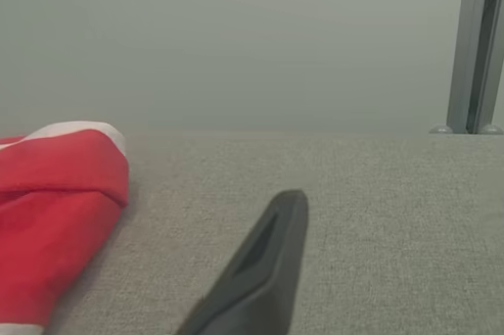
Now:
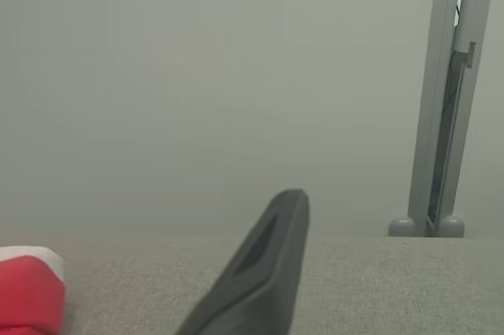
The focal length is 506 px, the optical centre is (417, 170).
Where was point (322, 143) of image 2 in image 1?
[360, 48]
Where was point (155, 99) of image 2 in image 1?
[193, 4]
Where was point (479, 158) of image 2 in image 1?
out of view
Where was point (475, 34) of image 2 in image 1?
out of view
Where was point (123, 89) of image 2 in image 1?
out of view
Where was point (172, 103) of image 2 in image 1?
[209, 8]
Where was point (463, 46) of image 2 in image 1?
out of view
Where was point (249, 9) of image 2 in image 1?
out of view
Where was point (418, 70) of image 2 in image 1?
out of view
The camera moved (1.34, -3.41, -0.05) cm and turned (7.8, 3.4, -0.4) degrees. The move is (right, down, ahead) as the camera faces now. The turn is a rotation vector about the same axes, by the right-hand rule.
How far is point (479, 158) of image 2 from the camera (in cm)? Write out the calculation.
In image 1: out of view, so can't triangulate
Depth by eye ≈ 72.1 cm
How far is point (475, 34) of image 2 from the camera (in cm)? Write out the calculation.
In image 1: out of view, so can't triangulate
Depth by eye ≈ 65.0 cm
